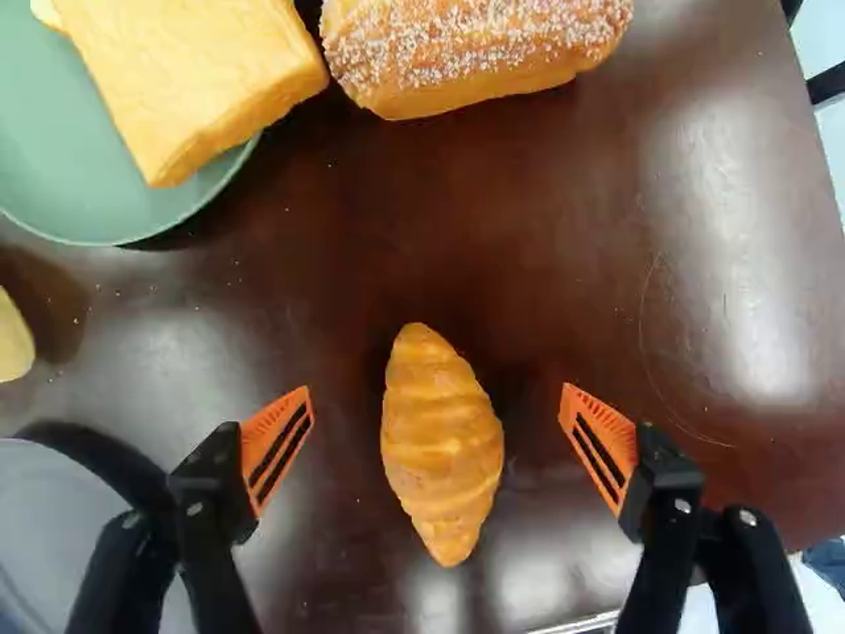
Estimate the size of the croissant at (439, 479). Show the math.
Actual size ≈ 12.3 cm
Edges: (433, 557), (450, 345)
Apparent size = √((450 - 433)² + (557 - 345)²) = 213 px
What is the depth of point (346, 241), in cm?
18.7
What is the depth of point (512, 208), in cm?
17.7
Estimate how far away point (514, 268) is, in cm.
18.2
